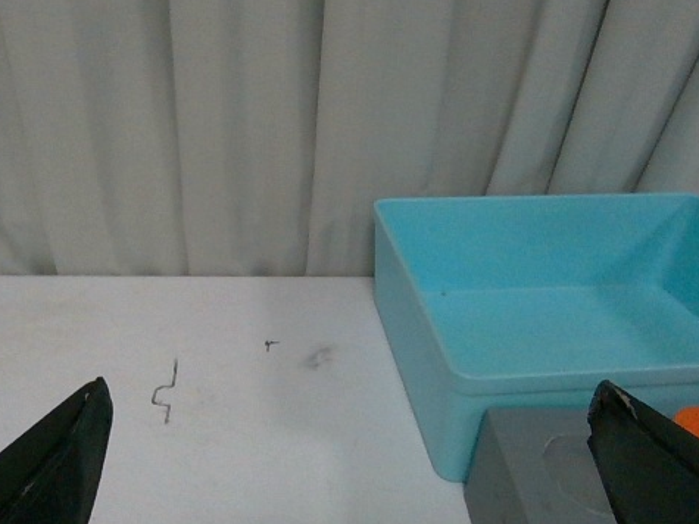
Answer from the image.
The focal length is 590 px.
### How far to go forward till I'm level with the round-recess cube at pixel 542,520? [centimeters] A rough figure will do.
The round-recess cube at pixel 542,520: 10 centimeters.

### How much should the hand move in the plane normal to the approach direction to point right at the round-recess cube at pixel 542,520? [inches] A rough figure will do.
The alignment correction needed for the round-recess cube at pixel 542,520 in the tool frame is 4 inches to the right and 7 inches down.

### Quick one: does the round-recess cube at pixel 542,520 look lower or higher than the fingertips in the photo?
The round-recess cube at pixel 542,520 is lower in the photo.

